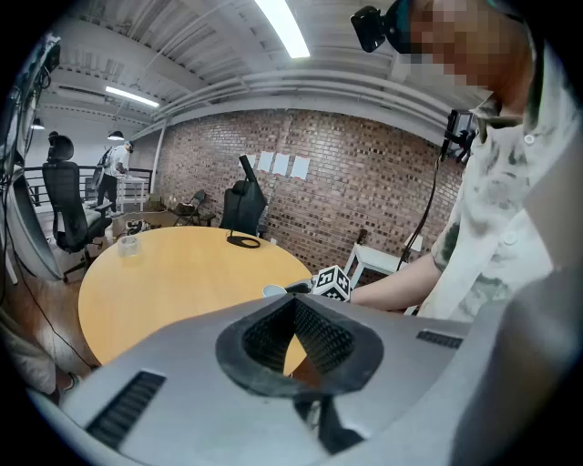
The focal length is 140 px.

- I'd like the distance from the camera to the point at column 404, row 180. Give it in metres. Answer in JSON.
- {"answer_m": 1.35}
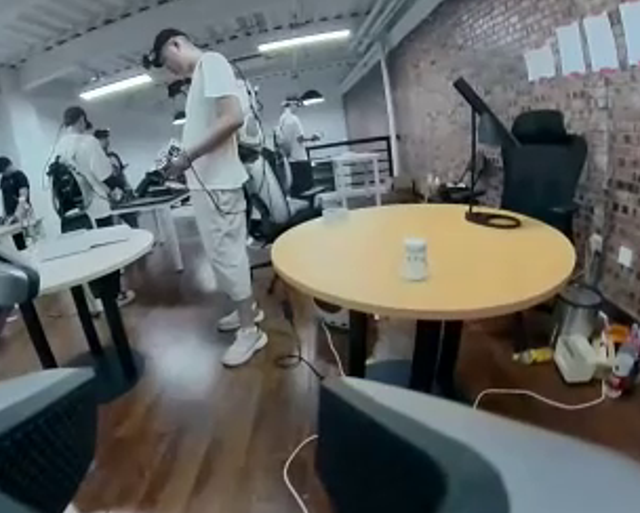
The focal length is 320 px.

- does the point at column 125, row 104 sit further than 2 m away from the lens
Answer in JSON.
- {"answer": true}
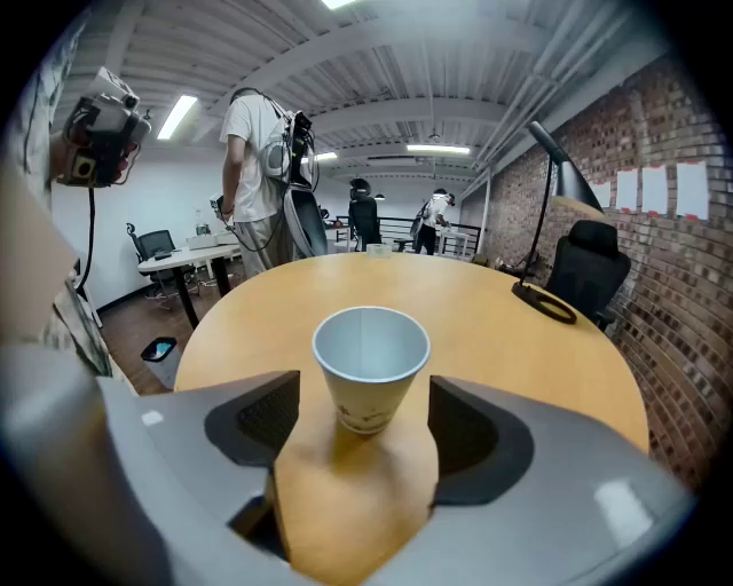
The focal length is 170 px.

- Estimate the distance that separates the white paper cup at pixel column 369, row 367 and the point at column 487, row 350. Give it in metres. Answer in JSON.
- {"answer_m": 0.18}
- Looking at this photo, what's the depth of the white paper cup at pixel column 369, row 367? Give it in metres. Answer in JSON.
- {"answer_m": 0.13}
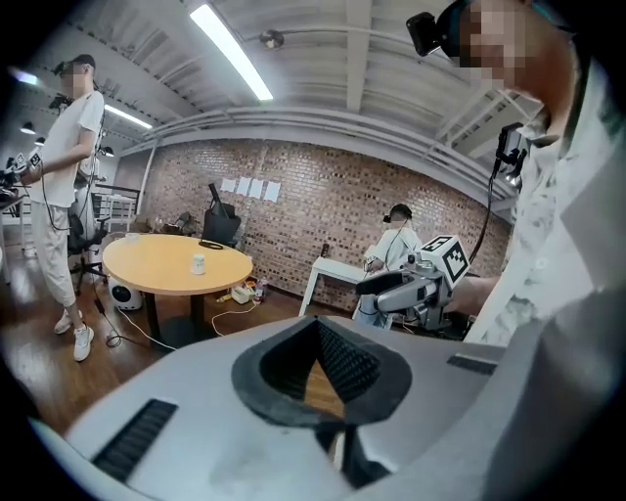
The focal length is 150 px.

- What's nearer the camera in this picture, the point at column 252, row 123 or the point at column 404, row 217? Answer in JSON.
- {"answer": "point at column 404, row 217"}
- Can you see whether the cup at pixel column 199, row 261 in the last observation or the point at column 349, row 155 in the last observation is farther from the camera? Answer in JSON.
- {"answer": "point at column 349, row 155 in the last observation"}
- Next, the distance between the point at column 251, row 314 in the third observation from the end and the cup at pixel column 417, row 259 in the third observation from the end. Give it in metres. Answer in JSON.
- {"answer_m": 1.25}
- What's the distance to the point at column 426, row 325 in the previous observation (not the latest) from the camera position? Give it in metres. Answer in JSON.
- {"answer_m": 0.26}
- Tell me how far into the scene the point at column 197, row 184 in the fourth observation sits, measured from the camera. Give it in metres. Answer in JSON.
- {"answer_m": 2.34}
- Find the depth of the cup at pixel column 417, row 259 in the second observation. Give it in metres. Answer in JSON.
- {"answer_m": 0.80}
